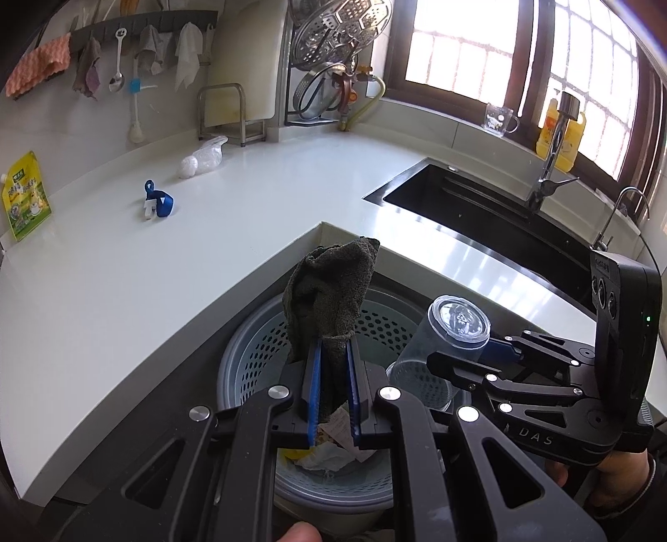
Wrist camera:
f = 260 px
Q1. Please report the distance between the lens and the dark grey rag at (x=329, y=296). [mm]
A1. 122mm

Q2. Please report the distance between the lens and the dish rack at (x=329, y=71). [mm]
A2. 468mm

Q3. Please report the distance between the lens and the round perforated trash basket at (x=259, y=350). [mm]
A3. 293mm

